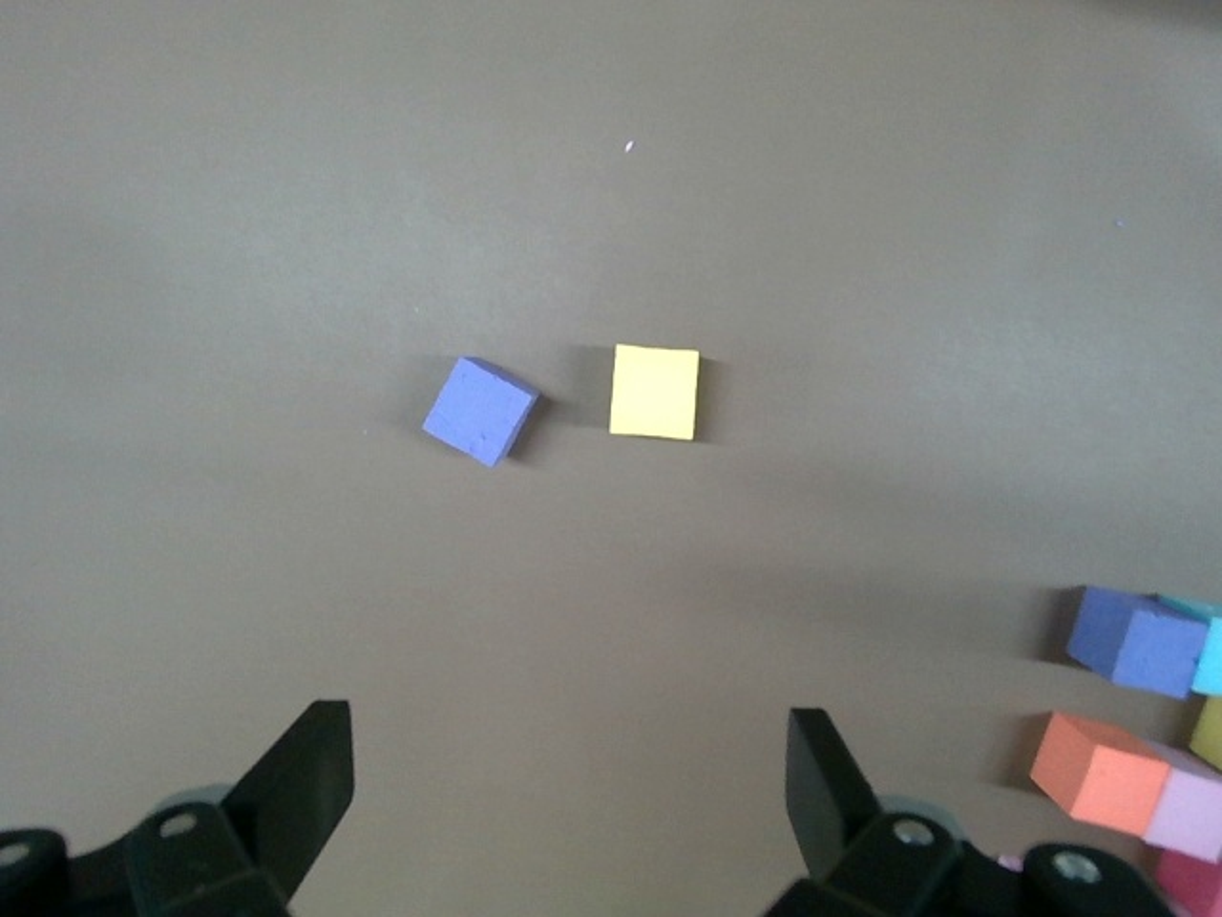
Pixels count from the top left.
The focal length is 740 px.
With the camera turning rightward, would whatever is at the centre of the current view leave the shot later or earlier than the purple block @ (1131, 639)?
Earlier.

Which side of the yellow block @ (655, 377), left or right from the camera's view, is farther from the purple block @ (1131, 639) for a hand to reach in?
Left.

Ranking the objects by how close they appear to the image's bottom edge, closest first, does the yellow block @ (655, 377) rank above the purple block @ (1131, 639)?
No.

